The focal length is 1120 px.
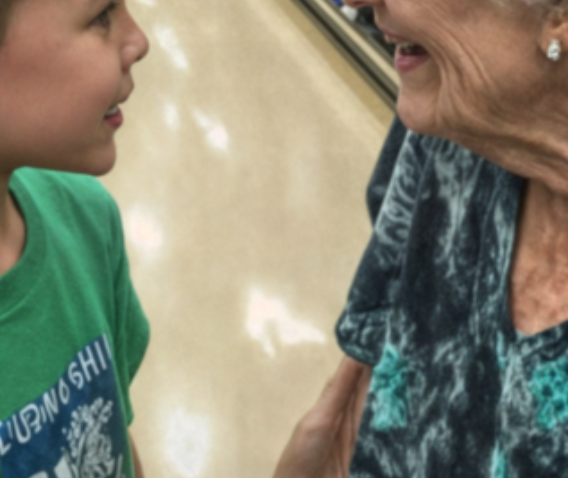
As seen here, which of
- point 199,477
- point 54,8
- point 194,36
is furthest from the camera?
point 194,36

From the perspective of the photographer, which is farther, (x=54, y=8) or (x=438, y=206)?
(x=438, y=206)

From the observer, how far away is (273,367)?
2839 mm

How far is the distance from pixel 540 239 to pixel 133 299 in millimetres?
471

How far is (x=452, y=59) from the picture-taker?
1.05m

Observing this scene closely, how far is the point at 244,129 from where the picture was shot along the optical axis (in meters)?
4.09

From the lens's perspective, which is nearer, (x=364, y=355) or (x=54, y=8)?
(x=54, y=8)

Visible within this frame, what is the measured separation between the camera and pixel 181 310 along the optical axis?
3.04 m

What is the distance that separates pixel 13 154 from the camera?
3.32 ft

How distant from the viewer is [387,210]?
1.27 metres

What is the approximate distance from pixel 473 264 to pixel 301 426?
38 cm

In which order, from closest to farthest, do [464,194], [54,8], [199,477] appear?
[54,8]
[464,194]
[199,477]

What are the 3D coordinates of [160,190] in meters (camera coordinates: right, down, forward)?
(-0.40, -0.16, 3.65)

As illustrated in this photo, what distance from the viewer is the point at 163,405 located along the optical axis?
2684mm

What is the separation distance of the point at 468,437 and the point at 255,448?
5.00 ft

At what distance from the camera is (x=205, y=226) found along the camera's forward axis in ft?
11.3

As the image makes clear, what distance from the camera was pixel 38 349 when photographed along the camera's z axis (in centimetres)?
104

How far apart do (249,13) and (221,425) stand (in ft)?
9.80

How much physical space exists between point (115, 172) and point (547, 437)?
9.27 ft

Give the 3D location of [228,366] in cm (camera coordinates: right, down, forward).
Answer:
(-14, 32, 284)

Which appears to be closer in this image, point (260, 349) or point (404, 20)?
point (404, 20)

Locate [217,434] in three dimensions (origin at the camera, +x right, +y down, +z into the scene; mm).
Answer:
(-154, 451, 2609)

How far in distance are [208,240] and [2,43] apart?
7.95ft
